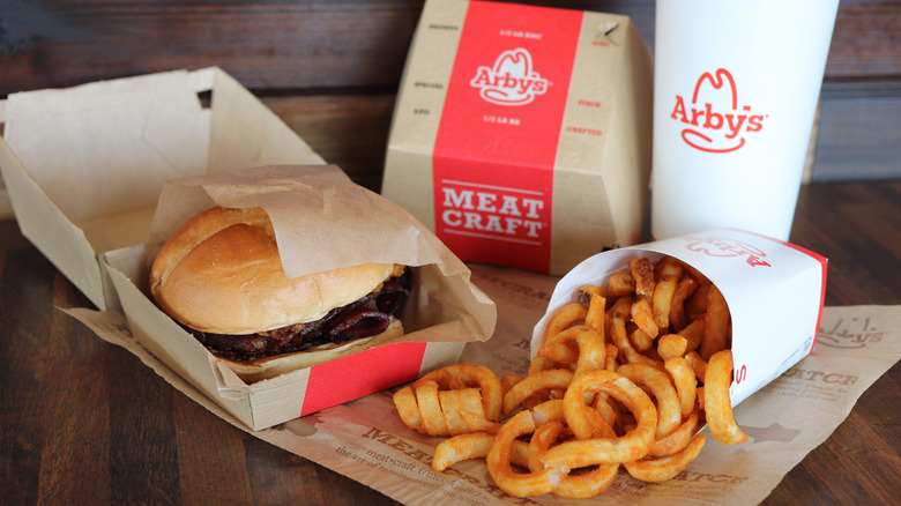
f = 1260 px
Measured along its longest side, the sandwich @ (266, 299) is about 11.0 cm.
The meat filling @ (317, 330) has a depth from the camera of 54.2 cm.
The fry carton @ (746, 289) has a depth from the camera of 51.0 cm.
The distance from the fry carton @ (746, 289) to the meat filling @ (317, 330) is 18.1 cm.
